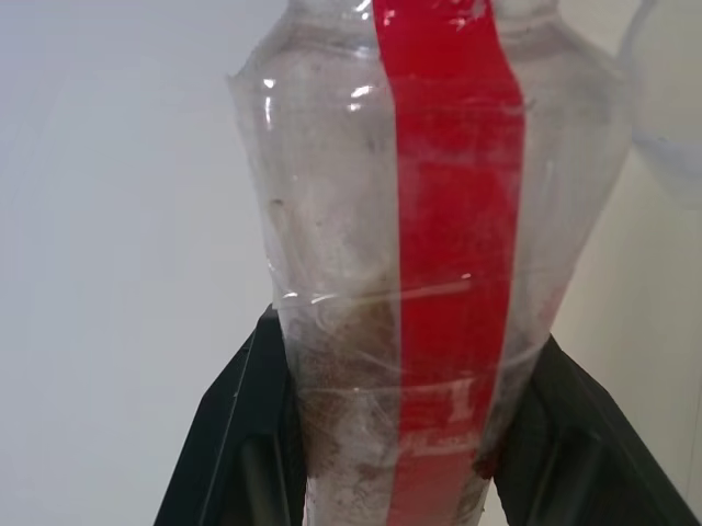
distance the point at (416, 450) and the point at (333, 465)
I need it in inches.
0.5 in
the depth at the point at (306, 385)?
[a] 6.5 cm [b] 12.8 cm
a
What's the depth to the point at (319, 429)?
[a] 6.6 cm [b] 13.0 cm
a
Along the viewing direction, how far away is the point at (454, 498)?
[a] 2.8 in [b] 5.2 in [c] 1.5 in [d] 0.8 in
a
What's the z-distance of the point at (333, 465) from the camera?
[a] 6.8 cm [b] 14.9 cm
a
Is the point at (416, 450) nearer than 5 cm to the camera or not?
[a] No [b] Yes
a
